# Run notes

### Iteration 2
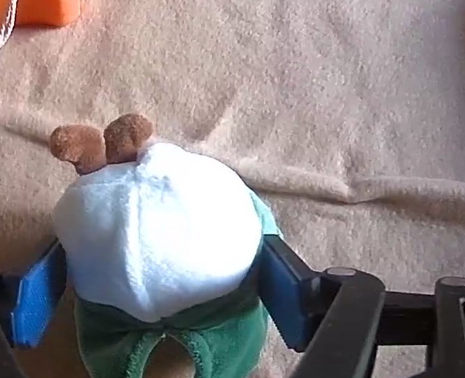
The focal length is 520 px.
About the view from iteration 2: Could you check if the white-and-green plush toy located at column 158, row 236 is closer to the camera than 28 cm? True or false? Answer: True.

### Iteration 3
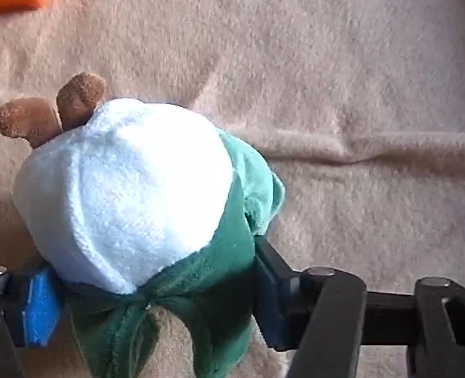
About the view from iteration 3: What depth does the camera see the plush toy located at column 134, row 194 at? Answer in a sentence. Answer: The range from the camera to the plush toy located at column 134, row 194 is 10.3 cm.

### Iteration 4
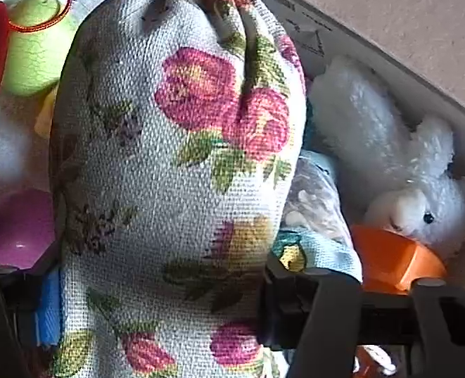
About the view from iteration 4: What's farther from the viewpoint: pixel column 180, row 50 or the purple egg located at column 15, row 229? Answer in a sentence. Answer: Given pixel column 180, row 50 and the purple egg located at column 15, row 229, the farther one from the lens is the purple egg located at column 15, row 229.
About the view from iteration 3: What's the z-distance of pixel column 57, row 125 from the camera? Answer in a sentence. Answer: Pixel column 57, row 125 appears at a camera distance of 12.0 cm.
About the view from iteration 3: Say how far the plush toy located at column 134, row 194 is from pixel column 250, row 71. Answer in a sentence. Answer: The Euclidean distance from the plush toy located at column 134, row 194 to pixel column 250, row 71 measures 12.2 cm.
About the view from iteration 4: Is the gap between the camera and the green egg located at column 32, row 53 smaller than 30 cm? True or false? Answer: True.
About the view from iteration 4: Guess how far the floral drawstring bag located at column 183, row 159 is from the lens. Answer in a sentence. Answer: The floral drawstring bag located at column 183, row 159 lies at roughly 10.6 cm from the camera.
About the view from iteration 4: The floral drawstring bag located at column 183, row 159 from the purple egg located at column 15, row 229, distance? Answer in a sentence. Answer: The floral drawstring bag located at column 183, row 159 and the purple egg located at column 15, row 229 sit about 17.0 cm from each other.
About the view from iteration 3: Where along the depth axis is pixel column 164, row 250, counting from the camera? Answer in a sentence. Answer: The camera is separated from pixel column 164, row 250 by 10.7 cm.
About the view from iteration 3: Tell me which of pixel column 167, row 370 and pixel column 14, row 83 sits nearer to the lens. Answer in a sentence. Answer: Between pixel column 167, row 370 and pixel column 14, row 83, the one closer to the camera is pixel column 167, row 370.
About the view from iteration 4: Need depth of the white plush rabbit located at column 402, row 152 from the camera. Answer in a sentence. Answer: The white plush rabbit located at column 402, row 152 appears at a camera distance of 23.9 cm.
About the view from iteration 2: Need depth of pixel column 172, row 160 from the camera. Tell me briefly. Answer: The camera depth at pixel column 172, row 160 is 12.3 cm.
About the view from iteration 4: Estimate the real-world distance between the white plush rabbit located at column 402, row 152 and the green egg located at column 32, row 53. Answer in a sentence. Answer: The actual distance between the white plush rabbit located at column 402, row 152 and the green egg located at column 32, row 53 is close to 19.0 cm.
